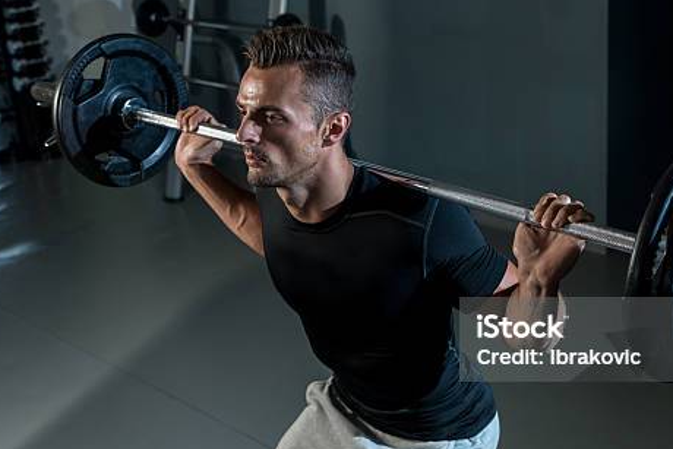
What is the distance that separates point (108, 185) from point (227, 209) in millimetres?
337

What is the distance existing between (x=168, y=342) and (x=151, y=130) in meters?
1.17

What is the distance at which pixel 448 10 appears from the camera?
12.0 ft

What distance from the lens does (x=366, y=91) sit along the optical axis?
4.03 metres

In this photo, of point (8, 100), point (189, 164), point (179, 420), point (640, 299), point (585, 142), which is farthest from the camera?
point (8, 100)

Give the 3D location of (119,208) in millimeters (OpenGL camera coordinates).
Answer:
(-859, 63, -4277)

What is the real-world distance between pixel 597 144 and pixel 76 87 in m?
1.91

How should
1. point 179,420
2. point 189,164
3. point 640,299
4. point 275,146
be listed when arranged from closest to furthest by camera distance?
1. point 640,299
2. point 275,146
3. point 189,164
4. point 179,420

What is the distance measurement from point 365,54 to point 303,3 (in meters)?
0.36

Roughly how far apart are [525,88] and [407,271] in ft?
7.05

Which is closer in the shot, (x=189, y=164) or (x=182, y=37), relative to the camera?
(x=189, y=164)

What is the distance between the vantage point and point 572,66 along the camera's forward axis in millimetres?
3367

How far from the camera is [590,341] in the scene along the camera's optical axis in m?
3.00

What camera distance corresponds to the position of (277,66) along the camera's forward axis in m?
1.48

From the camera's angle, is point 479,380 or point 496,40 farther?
point 496,40

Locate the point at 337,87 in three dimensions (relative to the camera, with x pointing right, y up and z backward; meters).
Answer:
(0.00, 0.19, -1.51)

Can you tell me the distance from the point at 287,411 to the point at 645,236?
176cm

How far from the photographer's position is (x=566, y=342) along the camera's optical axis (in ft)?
9.86

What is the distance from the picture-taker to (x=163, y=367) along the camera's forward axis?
3.02 meters

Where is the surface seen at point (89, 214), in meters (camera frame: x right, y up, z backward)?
(-0.96, 0.04, -4.23)

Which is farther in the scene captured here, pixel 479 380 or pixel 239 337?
pixel 239 337

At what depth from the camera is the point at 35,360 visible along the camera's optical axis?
3106 mm

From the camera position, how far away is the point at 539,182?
3601 mm
